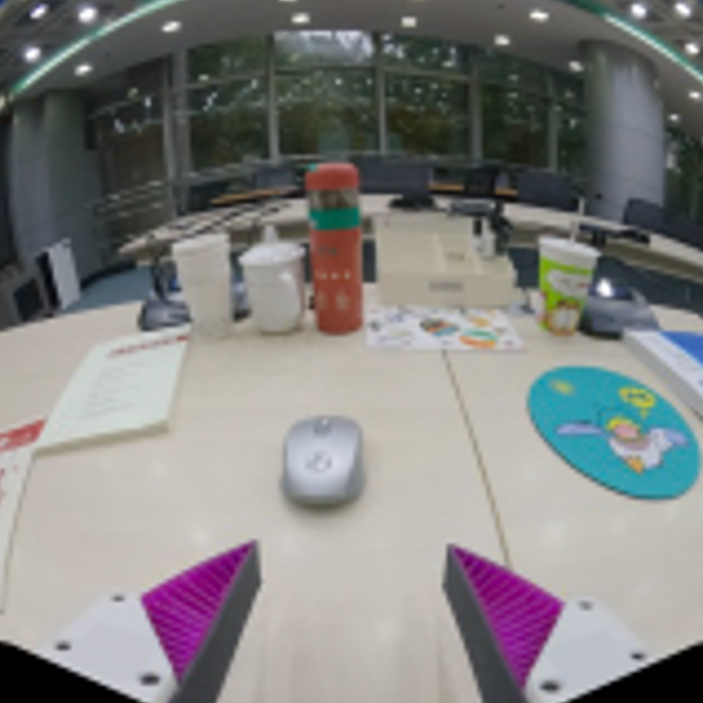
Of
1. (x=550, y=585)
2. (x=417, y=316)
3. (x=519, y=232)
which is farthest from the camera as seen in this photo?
(x=519, y=232)

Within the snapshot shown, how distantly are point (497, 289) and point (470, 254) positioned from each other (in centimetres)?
7.8

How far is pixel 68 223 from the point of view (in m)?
3.69

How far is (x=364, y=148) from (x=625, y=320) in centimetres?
490.4

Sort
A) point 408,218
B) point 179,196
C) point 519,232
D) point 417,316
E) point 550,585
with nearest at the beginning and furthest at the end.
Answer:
1. point 550,585
2. point 417,316
3. point 408,218
4. point 519,232
5. point 179,196

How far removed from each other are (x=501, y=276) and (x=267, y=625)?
564mm

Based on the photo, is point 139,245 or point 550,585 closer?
point 550,585

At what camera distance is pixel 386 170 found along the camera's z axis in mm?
2612

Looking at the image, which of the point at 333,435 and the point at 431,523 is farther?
the point at 333,435

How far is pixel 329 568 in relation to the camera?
8.60 inches

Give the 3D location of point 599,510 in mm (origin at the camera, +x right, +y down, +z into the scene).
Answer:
(196, 118, 239)

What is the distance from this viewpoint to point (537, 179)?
2.82 meters

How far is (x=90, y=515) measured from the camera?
24.9 cm

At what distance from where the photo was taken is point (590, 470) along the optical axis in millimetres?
275

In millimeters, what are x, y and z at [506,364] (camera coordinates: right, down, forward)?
(186, 12, 441)

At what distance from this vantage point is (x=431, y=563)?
21.8 cm

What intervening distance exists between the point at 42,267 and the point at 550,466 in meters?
4.68

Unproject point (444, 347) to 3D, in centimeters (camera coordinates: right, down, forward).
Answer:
(11.6, -0.8, 47.9)

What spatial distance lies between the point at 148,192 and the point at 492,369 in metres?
5.29

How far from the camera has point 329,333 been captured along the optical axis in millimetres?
522

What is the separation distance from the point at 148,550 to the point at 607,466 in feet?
1.26

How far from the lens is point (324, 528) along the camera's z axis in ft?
0.81

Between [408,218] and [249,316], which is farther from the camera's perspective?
[408,218]
